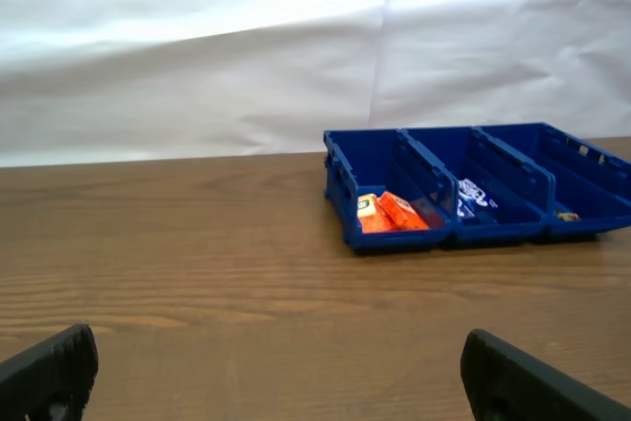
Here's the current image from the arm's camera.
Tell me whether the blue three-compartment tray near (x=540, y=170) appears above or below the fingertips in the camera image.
above
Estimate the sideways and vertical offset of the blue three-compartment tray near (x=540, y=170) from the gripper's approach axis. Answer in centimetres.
right 24.8 centimetres; down 5.5 centimetres
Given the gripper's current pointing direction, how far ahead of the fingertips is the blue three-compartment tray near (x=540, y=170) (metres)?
0.297 metres
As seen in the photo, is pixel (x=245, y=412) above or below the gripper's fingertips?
below
